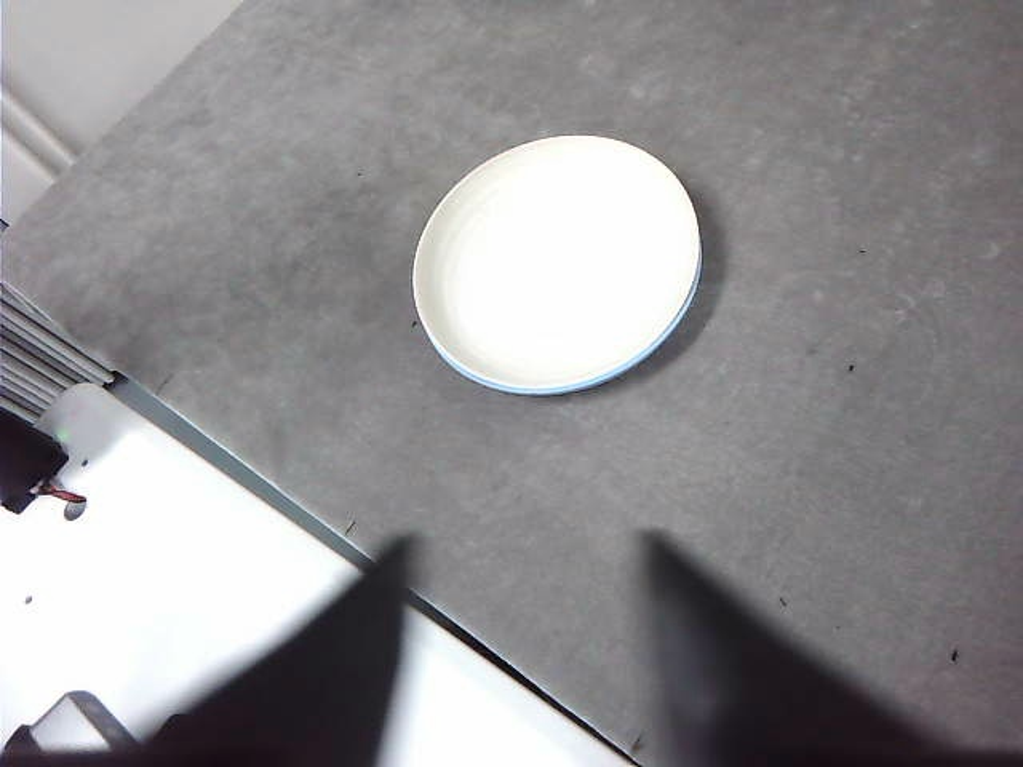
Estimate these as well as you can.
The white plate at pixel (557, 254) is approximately 7.9 inches in width.
